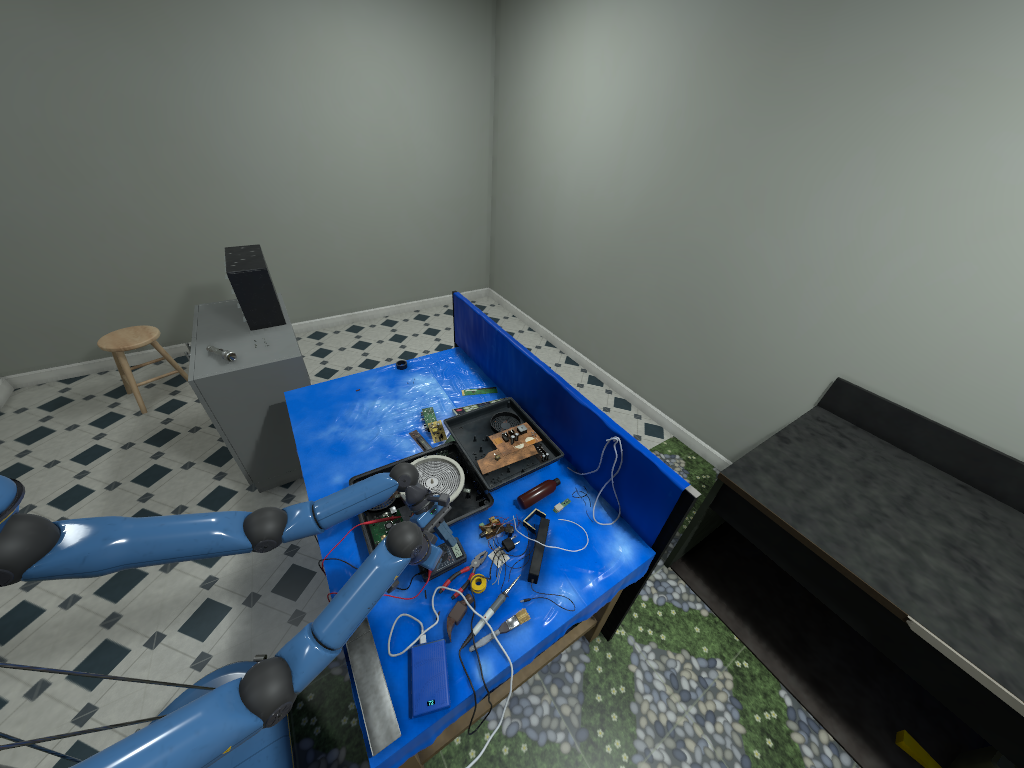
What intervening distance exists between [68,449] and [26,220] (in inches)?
53.98

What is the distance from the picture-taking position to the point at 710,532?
6.193 ft

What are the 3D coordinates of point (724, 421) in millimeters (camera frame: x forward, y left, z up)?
(2166, -1276, -225)

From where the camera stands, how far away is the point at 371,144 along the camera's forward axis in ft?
9.265

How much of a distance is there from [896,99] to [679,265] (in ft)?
3.212

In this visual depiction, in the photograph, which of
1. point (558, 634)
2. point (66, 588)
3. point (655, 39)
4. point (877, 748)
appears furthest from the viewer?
point (655, 39)

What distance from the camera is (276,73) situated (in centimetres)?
234.7

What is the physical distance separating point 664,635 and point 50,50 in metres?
4.141

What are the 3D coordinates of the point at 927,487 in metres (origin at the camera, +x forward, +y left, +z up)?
(1.346, -1.550, -0.386)

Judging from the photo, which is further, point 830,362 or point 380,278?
point 380,278

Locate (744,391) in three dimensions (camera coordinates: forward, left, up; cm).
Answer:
(201.4, -129.8, -4.2)

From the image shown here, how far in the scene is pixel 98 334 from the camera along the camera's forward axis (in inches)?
100.69

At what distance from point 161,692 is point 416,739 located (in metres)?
1.236

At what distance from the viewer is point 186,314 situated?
108.96 inches

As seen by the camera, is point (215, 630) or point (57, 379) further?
point (57, 379)

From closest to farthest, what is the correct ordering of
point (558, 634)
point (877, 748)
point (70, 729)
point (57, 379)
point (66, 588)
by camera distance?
point (558, 634) < point (70, 729) < point (877, 748) < point (66, 588) < point (57, 379)

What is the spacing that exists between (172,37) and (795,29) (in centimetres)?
317.4

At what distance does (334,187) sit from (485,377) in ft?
7.462

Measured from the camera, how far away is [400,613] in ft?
2.970

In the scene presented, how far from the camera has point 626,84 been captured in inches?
82.07

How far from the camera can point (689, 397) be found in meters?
2.323

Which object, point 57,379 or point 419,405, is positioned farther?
point 57,379

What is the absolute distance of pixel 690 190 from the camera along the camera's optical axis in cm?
195.1
